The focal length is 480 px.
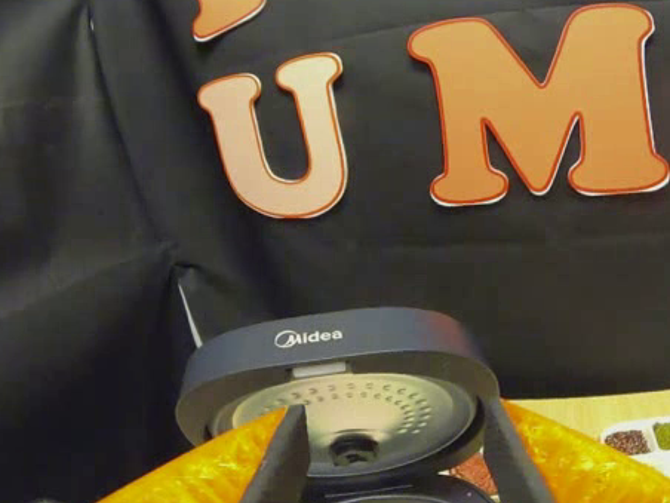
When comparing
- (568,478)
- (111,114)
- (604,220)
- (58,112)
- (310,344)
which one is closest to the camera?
(568,478)

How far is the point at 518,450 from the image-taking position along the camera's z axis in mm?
109

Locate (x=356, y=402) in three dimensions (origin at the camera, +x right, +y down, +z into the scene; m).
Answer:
(0.013, 0.121, 0.318)

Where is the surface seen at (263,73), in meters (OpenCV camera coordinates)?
(-0.132, -0.350, 0.771)

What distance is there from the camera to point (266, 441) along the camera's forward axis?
0.130 m

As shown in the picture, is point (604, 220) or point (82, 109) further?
point (82, 109)

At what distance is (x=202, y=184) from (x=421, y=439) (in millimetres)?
775

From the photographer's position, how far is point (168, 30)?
0.838m

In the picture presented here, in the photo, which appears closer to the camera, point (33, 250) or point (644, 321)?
point (644, 321)

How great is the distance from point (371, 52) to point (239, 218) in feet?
1.576

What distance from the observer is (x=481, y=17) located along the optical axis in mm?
570

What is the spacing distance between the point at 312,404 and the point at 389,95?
544 mm

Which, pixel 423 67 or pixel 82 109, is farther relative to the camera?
pixel 82 109

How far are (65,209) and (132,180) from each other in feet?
0.664

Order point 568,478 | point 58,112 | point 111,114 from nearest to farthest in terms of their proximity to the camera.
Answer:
point 568,478 → point 58,112 → point 111,114

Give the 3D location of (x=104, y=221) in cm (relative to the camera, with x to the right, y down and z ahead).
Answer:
(-46.8, -5.9, 87.8)

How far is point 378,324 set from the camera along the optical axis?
0.257 metres

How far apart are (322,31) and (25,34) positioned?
0.626m

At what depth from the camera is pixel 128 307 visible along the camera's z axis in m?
0.903

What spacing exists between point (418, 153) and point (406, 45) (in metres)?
0.190

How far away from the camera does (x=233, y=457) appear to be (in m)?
0.119

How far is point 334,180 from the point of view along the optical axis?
782 mm

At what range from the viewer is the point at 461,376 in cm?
27.0
